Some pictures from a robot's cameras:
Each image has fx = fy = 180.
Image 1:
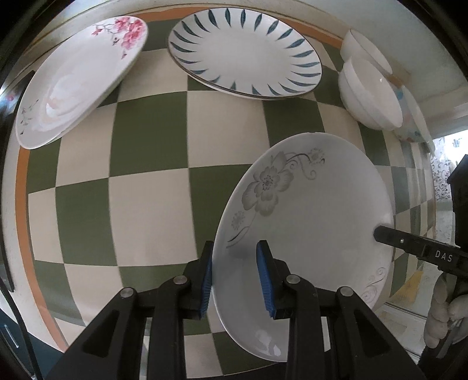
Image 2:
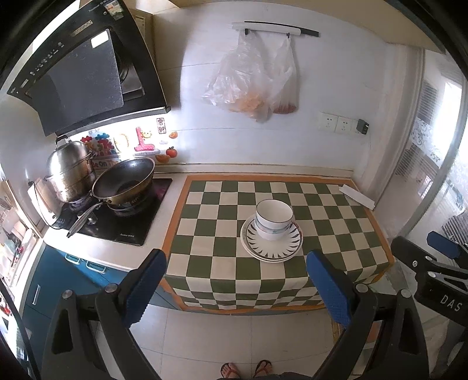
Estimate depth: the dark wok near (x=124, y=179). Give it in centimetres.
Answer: 73.8 cm
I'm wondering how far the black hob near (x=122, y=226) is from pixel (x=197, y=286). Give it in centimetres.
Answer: 39.0 cm
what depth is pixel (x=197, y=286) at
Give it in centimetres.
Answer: 50.5 cm
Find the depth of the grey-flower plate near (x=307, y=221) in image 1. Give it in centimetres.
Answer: 14.5 cm
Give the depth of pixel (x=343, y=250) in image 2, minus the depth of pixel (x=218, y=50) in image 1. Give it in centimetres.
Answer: 39.1 cm
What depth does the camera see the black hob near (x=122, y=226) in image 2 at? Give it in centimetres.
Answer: 62.1 cm
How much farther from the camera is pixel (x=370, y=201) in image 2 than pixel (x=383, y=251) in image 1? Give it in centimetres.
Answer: 55.8 cm
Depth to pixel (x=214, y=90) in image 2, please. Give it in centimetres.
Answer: 53.0 cm
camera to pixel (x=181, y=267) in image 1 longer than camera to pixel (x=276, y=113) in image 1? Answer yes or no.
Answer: no
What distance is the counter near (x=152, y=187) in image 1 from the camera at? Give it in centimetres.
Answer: 13.5 cm
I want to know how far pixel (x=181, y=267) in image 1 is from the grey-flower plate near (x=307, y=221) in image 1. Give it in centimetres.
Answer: 11.3 cm
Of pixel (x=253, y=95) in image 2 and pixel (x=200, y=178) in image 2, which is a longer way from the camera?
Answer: pixel (x=200, y=178) in image 2
